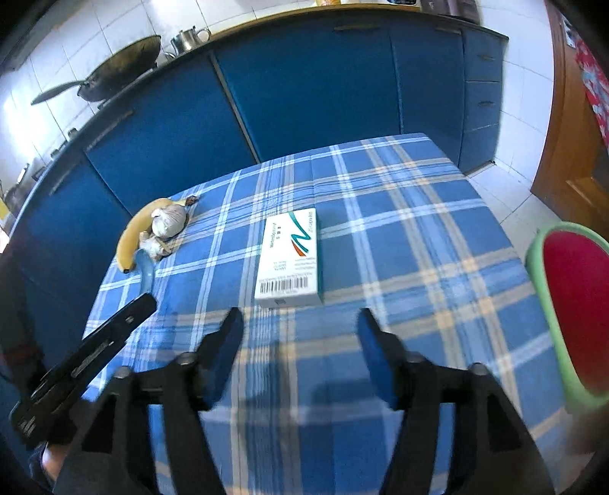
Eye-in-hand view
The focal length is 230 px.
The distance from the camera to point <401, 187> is 23 centimetres.
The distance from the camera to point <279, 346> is 16 centimetres.
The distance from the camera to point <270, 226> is 21 centimetres.
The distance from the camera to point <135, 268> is 28 centimetres.
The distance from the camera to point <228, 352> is 9 centimetres.
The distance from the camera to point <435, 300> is 15 centimetres.
